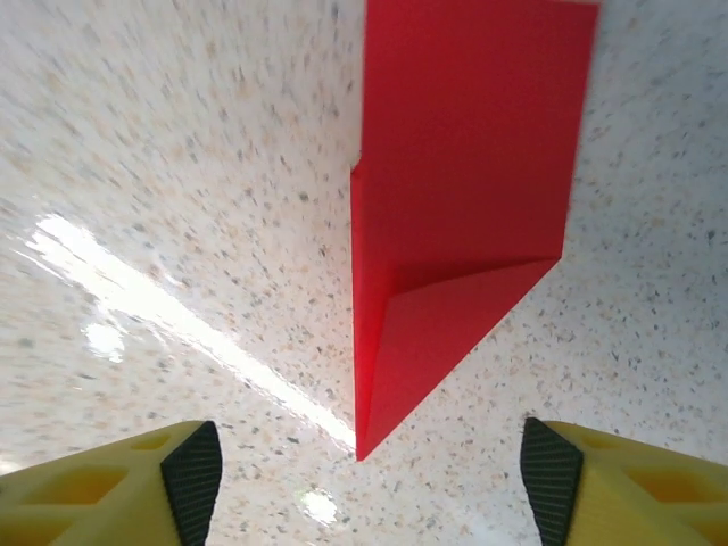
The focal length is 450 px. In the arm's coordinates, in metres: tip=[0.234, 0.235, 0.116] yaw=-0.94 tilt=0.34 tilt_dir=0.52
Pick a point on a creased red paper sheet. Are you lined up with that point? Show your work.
Creased red paper sheet: at (476, 82)
Going straight down, the gripper lands at: (361, 329)
Gap right in the picture ≈ 0.048 m
Gap up in the picture ≈ 0.103 m
Picture right, in the arm's axes = (cos(yaw), sin(yaw)) = (cos(-0.94), sin(-0.94)) = (0.590, -0.808)
Picture up, in the arm's axes = (-sin(yaw), cos(yaw)) = (0.808, 0.590)
Move = gap right · picture right + gap up · picture up = 0.048 · (0.590, -0.808) + 0.103 · (0.808, 0.590) = (0.112, 0.022) m
New position = tip + move = (0.234, 0.235) + (0.112, 0.022) = (0.346, 0.257) m
Distance to move = √(0.112² + 0.022²) = 0.114 m
Lined up (within 0.02 m)? 0.114 ≥ 0.02, so no
